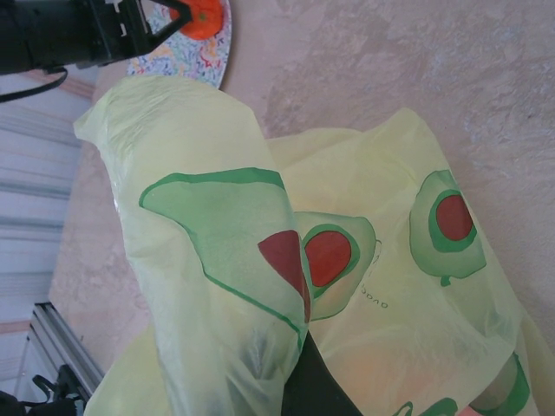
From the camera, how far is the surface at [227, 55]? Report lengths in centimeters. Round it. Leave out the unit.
39
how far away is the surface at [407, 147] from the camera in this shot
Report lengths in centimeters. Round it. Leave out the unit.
24
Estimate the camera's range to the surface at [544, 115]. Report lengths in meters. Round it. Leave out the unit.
0.20
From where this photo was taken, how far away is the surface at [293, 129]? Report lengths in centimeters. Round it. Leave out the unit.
33
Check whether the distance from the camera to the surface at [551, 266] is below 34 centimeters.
Yes.
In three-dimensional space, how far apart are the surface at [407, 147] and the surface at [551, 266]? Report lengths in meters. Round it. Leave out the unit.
0.11
